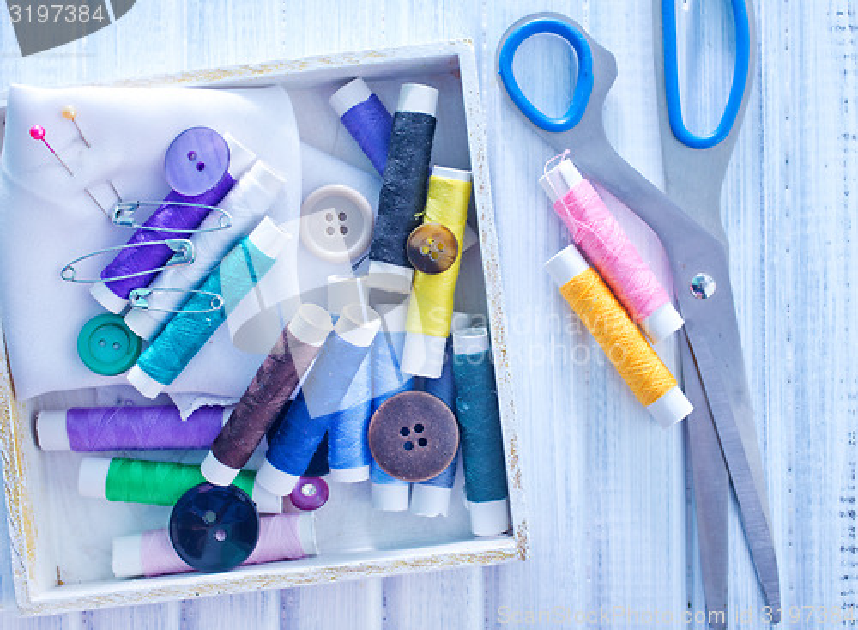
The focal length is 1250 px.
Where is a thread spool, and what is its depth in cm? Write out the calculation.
Pixel: (402, 187)
Edges: (385, 289), (419, 84)
Apparent span = √((419 - 385)² + (289 - 84)²) = 208 px
Actual span ≈ 6.1 cm
Distance from the camera = focal length · actual span / apparent span = 1250 · 6.1 / 208 = 36.7 cm
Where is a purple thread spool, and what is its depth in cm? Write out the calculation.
Pixel: (127, 428)
Edges: (36, 431), (222, 424)
Apparent span = √((222 - 36)² + (431 - 424)²) = 186 px
Actual span ≈ 5.6 cm
Distance from the camera = focal length · actual span / apparent span = 1250 · 5.6 / 186 = 37.6 cm
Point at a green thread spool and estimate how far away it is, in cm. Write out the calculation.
Pixel: (157, 483)
Edges: (78, 476), (282, 502)
Apparent span = √((282 - 78)² + (502 - 476)²) = 206 px
Actual span ≈ 6.2 cm
Distance from the camera = focal length · actual span / apparent span = 1250 · 6.2 / 206 = 37.6 cm
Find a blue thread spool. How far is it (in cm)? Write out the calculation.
Pixel: (481, 433)
Edges: (469, 328), (491, 534)
Apparent span = √((491 - 469)² + (534 - 328)²) = 207 px
Actual span ≈ 6.1 cm
Distance from the camera = focal length · actual span / apparent span = 1250 · 6.1 / 207 = 36.8 cm
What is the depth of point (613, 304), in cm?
37.4
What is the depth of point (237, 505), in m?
0.369
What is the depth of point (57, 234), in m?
0.365
